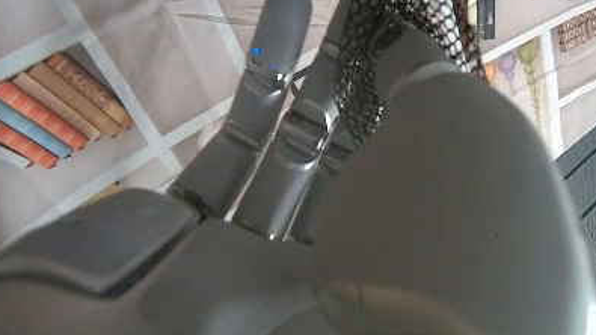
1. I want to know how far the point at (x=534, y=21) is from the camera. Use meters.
Close to 0.594 meters.
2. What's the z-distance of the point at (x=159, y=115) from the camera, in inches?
It's about 19.3 inches away.
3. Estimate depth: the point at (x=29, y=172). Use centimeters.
46.7 centimeters.
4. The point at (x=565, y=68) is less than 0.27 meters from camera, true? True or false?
false
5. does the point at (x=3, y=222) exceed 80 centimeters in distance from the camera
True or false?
false
